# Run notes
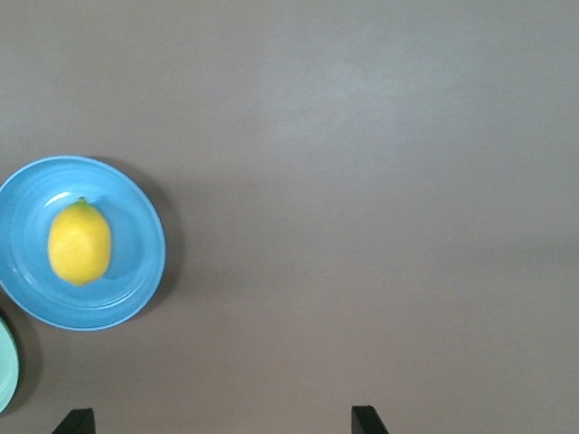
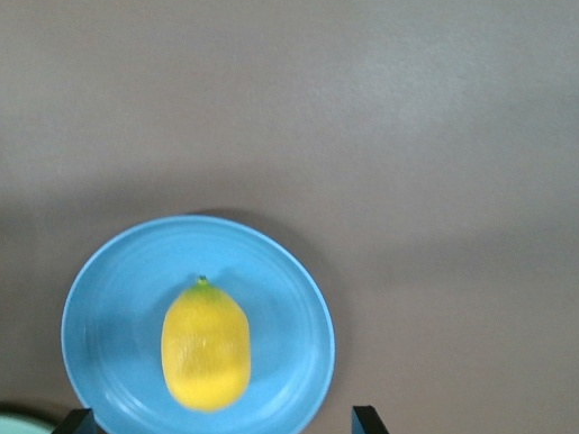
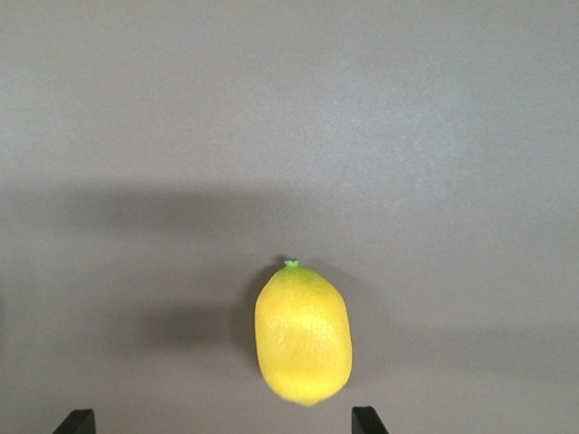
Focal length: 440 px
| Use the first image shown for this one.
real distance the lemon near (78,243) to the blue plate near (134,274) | 80 mm |
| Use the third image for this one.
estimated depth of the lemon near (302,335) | 245 mm |
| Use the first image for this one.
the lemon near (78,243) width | 62 mm |
